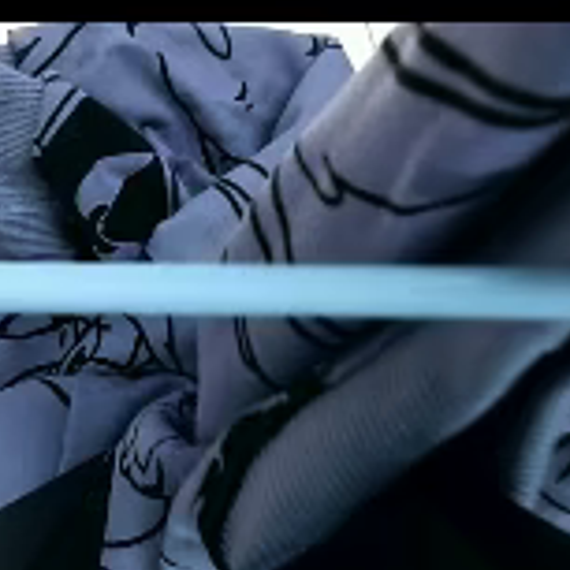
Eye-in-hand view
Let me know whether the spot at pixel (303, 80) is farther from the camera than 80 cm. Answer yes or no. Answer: no
